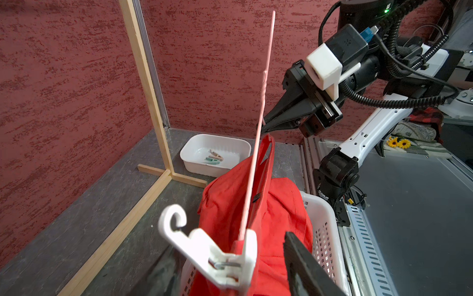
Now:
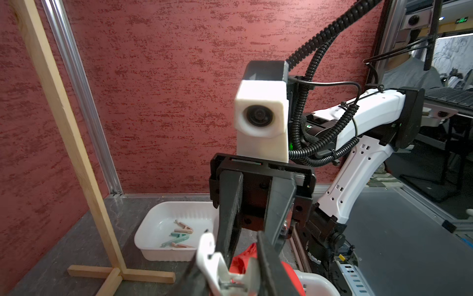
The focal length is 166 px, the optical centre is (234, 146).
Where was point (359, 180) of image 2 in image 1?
[382, 129]
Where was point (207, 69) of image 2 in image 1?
[249, 8]
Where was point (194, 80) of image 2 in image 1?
[234, 21]
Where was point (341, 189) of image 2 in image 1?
[365, 135]
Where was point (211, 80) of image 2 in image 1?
[251, 22]
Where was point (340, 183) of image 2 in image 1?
[365, 130]
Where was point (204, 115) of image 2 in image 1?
[241, 60]
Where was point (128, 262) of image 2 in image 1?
[175, 170]
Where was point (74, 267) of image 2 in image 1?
[141, 165]
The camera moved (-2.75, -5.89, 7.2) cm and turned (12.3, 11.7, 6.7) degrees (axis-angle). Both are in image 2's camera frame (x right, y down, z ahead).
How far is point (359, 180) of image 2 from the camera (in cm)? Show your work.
In image 1: (382, 129)
Lens distortion: small
With the camera's turn undone = (382, 129) rotated by (-12.3, -11.7, -6.7) degrees = (329, 152)
Parallax in x = 329 - 359 = -30 px
Pixels from centre = 329 - 234 = 95 px
Depth = (focal length · move right - pixels from centre · move ahead) / parallax = (166 · (-2.75) - 95 · 7.2) / (-30) = (-456.5 - 684) / (-30) = -1140.5 / (-30) = 38.0 cm
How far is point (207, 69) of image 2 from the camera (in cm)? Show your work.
In image 1: (249, 8)
Lens distortion: small, but non-square pixels can throw off triangulation
Estimated depth ≈ 57.7 cm
